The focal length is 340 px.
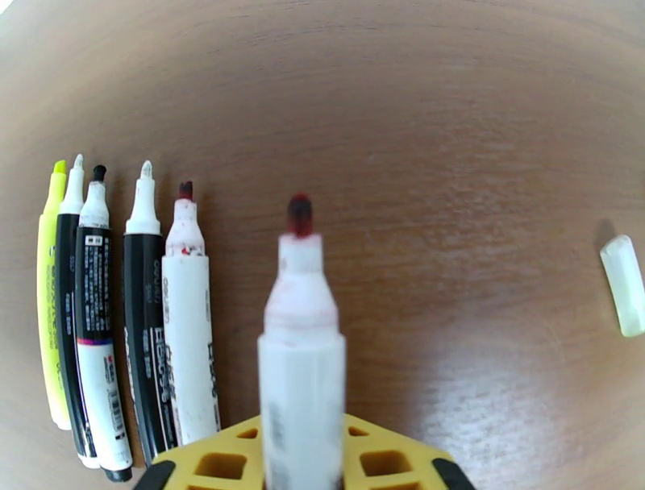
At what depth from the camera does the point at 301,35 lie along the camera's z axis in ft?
0.361

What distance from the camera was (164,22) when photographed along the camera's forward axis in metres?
0.123

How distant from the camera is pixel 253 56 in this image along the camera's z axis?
0.113 meters

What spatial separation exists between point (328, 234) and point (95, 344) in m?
0.092

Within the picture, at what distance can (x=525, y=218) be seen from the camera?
94 millimetres

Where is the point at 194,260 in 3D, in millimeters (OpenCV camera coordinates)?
(-34, 2, 98)

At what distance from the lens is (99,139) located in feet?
0.405

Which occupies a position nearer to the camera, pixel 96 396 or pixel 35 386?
pixel 96 396

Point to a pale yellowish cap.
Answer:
[623,284]

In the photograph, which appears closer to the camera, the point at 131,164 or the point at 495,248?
the point at 495,248

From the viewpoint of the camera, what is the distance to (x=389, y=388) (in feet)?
0.325

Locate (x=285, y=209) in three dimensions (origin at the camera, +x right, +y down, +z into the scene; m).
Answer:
(-0.007, -0.015, 0.107)

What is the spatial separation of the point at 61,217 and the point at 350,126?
0.115 metres

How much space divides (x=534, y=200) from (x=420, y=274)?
1.94 inches

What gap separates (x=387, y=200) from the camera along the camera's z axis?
0.102 meters

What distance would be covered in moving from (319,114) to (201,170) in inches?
1.77

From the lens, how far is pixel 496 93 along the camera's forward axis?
0.097 metres
